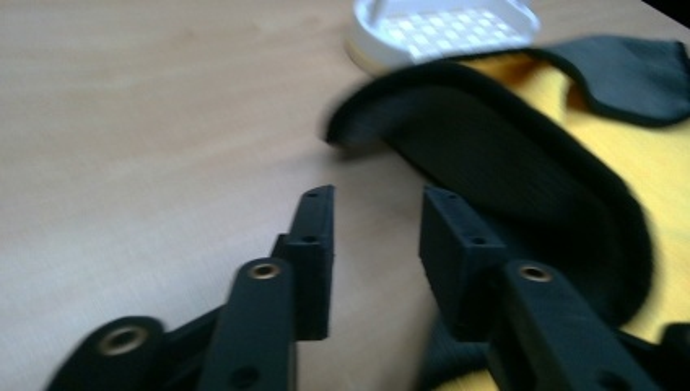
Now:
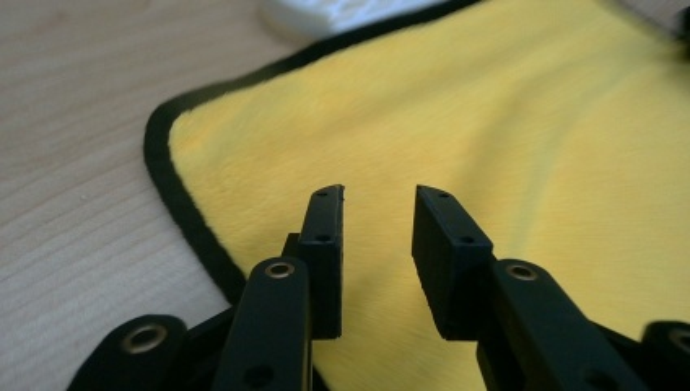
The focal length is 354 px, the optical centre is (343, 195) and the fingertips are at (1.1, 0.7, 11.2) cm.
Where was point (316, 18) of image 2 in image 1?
[398, 52]
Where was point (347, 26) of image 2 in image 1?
[425, 60]
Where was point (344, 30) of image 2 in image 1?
[420, 64]
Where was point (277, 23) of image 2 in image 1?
[360, 55]
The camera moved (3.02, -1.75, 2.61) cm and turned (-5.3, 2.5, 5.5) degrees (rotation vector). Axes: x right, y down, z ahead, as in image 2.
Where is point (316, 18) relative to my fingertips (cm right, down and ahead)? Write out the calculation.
Match in image 1: (398, 52)
Lens distortion: small
Without the rotation = (398, 52) rotated by (5.3, -2.5, -5.5) degrees = (368, 9)
Parallax in x = 368 - 316 = 52 px
Pixels from centre = 368 - 343 = 25 px
Depth = (focal length × move right - pixels from centre × move ahead) / parallax = (354 × 3.02 - 25 × 2.61) / 52 = (1069.08 - 65.25) / 52 = 1003.83 / 52 = 19.3 cm
Right of the camera = (x - centre x) × depth / focal length = (316 - 343) × 19.3 / 354 = -1.5 cm
Down from the camera = (y - centre y) × depth / focal length = (18 - 195) × 19.3 / 354 = -9.7 cm
Offset = (right, down, depth) - fingertips = (-1.5, -9.7, 19.3) - (1.1, 0.7, 11.2) = (-2.6, -10.4, 8.1) cm
Between the fingers? no
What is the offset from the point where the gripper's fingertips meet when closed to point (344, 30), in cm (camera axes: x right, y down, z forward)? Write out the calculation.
Match in image 1: (420, 64)
Lens distortion: small
Without the rotation = (420, 64) rotated by (5.3, -2.5, -5.5) degrees = (392, 20)
Parallax in x = 392 - 344 = 48 px
Pixels from centre = 392 - 343 = 49 px
Depth = (focal length × move right - pixels from centre × move ahead) / parallax = (354 × 3.02 - 49 × 2.61) / 48 = (1069.08 - 127.89) / 48 = 941.19 / 48 = 19.6 cm
Right of the camera = (x - centre x) × depth / focal length = (344 - 343) × 19.6 / 354 = 0.1 cm
Down from the camera = (y - centre y) × depth / focal length = (30 - 195) × 19.6 / 354 = -9.1 cm
Offset = (right, down, depth) - fingertips = (0.1, -9.1, 19.6) - (1.1, 0.7, 11.2) = (-1.0, -9.8, 8.4) cm
Between the fingers? no
